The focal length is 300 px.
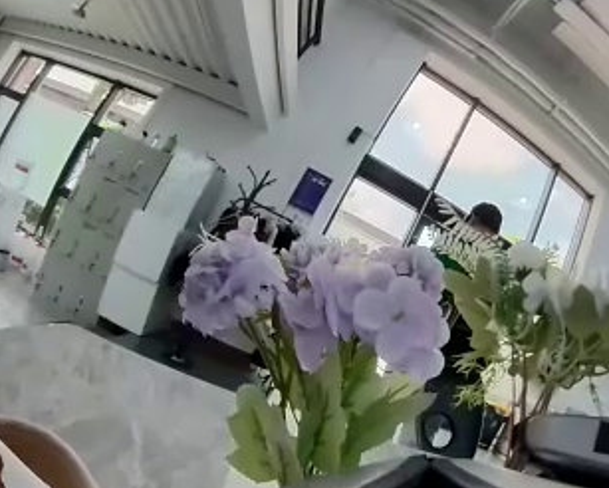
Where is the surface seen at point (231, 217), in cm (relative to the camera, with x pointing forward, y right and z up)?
(259.6, -59.1, 21.9)

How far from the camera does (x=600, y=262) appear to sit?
317.6 cm

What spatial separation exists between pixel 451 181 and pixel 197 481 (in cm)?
412.2

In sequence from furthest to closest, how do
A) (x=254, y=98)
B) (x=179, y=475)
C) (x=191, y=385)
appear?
(x=254, y=98), (x=191, y=385), (x=179, y=475)

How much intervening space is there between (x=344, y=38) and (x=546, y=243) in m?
4.08

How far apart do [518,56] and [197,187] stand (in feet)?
13.94

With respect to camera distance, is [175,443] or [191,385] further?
[191,385]

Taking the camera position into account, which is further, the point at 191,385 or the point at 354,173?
the point at 354,173

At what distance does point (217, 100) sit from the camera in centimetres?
352.4

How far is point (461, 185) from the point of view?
12.123 ft

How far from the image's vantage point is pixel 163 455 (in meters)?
0.33

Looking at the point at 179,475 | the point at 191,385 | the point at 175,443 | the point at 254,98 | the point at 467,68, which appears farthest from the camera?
the point at 467,68

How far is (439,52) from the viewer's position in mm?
3671

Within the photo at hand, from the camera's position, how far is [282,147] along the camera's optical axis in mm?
3444

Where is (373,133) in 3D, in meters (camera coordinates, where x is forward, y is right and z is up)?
(3.493, 0.741, 1.311)

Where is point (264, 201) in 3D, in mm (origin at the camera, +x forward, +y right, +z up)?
(3324, -413, 441)

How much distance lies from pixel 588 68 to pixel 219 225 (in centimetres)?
519.9

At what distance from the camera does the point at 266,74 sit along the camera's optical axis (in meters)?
2.77

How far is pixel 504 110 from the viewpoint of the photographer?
3.66 m

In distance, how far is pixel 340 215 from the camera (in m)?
3.50

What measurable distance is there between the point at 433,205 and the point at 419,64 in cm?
194.9

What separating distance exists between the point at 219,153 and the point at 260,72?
3.401 feet
